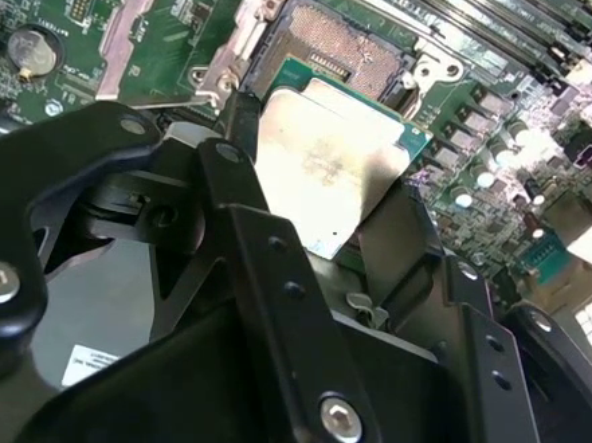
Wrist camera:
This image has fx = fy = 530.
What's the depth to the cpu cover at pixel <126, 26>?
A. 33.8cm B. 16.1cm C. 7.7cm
B.

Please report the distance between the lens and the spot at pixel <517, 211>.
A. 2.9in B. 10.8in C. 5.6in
B.

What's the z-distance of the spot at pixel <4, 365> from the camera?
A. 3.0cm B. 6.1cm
B.

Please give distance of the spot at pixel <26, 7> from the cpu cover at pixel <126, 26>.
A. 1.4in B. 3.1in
B.

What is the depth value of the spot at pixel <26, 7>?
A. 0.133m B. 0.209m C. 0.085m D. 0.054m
B.

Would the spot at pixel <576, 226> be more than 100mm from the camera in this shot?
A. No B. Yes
B.

